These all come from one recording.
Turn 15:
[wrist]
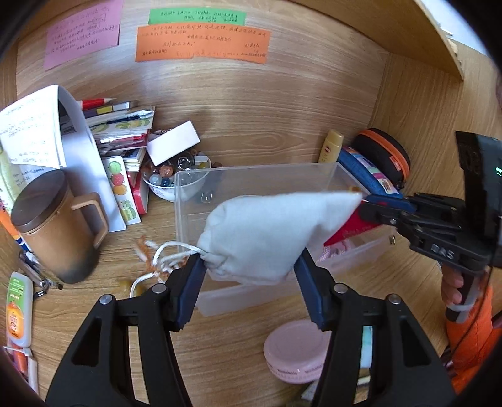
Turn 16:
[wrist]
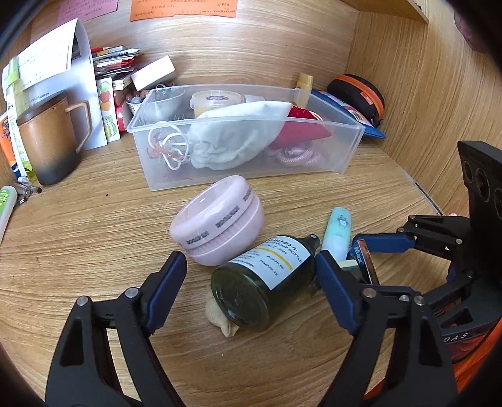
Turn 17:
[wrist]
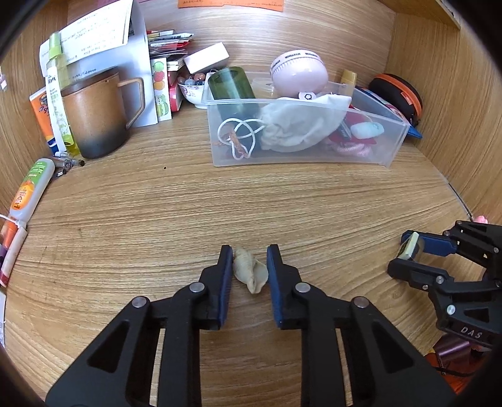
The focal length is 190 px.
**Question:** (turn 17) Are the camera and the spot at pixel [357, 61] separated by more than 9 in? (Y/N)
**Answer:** Y

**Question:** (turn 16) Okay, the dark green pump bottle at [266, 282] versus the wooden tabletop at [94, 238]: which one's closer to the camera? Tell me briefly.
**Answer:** Going with the dark green pump bottle.

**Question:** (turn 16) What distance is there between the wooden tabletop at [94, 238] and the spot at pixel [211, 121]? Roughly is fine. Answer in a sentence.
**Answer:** It's about 6 in.

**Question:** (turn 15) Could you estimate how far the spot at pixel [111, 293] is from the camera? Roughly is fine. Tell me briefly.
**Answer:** 6 in, roughly.

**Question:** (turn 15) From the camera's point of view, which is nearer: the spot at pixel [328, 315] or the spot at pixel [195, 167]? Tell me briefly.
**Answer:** Should be the spot at pixel [328, 315].

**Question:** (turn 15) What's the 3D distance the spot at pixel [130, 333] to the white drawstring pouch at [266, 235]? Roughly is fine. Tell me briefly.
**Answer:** Roughly 7 in in a straight line.

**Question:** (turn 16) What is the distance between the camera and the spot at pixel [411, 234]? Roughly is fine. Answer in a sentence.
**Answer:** I'd estimate 5 in.

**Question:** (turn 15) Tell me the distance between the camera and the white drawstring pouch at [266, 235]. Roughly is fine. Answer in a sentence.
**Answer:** It's 4 in away.

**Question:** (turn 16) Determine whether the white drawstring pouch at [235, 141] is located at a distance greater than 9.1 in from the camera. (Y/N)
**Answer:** N

